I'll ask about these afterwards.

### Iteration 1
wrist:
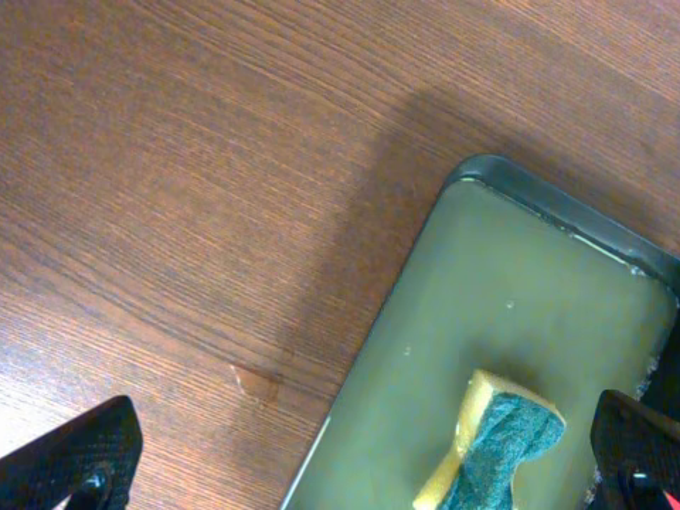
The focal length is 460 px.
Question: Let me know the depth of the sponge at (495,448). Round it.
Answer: about 25 cm


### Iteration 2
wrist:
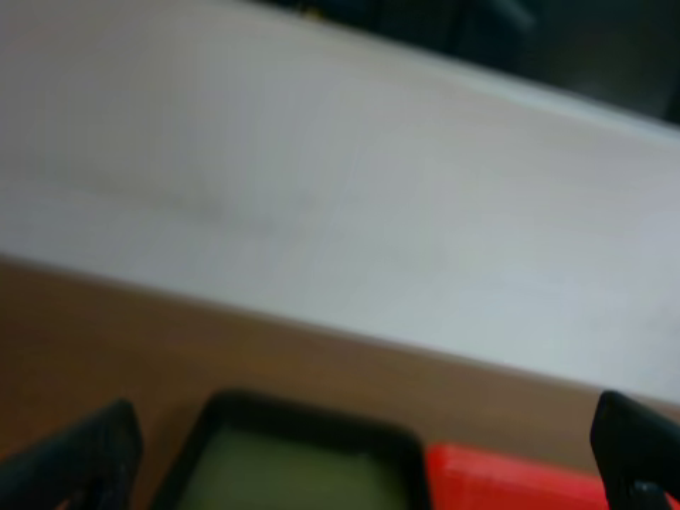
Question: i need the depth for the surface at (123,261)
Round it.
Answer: about 64 cm

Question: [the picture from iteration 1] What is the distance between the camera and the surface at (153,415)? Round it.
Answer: about 27 cm

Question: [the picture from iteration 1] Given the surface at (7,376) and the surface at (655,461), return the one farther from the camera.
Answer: the surface at (7,376)

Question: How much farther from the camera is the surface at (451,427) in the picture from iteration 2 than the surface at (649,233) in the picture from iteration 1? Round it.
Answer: 21 cm

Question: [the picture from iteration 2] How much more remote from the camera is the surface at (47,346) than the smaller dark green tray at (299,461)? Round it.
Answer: about 8 cm

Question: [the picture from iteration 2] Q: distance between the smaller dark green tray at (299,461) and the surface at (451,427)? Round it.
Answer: about 19 cm

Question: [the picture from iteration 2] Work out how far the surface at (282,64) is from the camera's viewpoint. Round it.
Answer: about 56 cm

